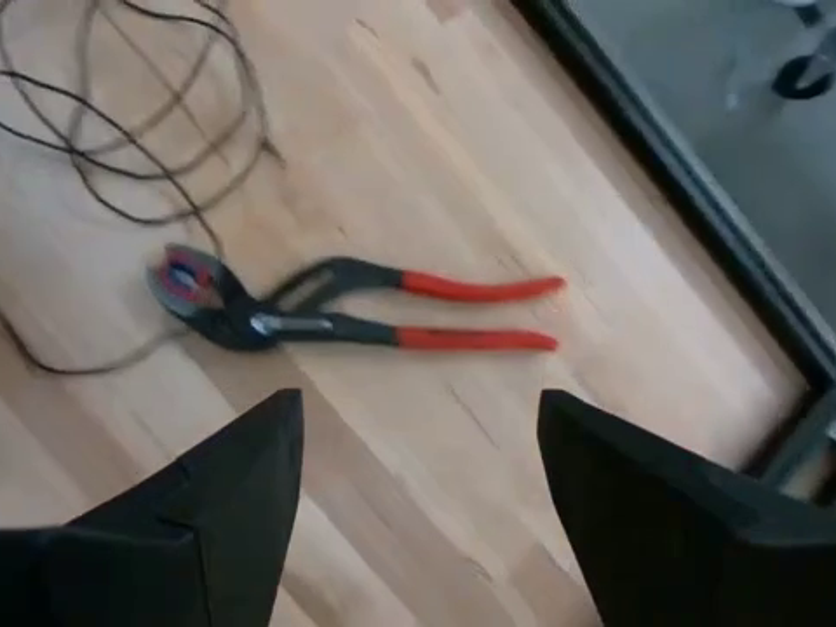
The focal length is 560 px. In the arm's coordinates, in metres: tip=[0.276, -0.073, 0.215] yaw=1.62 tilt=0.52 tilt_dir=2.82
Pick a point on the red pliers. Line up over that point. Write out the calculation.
Red pliers: pixel (345, 323)
Going straight down, the gripper lands at: (310, 393)
Error right in the image ≈ 0.019 m
Error up in the image ≈ 0.040 m
Image right, in the arm's axes = (cos(yaw), sin(yaw)) = (cos(1.62), sin(1.62)) = (-0.049, 0.999)
Image up, in the arm's axes = (-sin(yaw), cos(yaw)) = (-0.999, -0.049)
Move = error right · image right + error up · image up = 0.019 · (-0.049, 0.999) + 0.040 · (-0.999, -0.049) = (-0.041, 0.017) m
New position = tip + move = (0.276, -0.073) + (-0.041, 0.017) = (0.235, -0.056) m
Length of the move = √((-0.041)² + 0.017²) = 0.044 m
Lined up before the move (within 0.02 m)? 0.044 ≥ 0.02, so no
